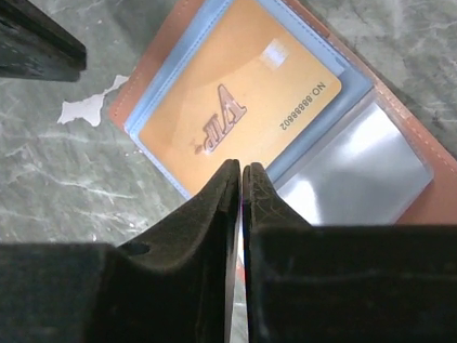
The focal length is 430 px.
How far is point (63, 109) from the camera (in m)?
0.236
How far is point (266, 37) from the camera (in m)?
0.163
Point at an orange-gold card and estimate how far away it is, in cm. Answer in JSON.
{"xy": [251, 88], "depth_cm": 16.9}
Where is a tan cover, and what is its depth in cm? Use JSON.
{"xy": [453, 200], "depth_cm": 15.5}
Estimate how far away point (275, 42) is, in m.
0.162
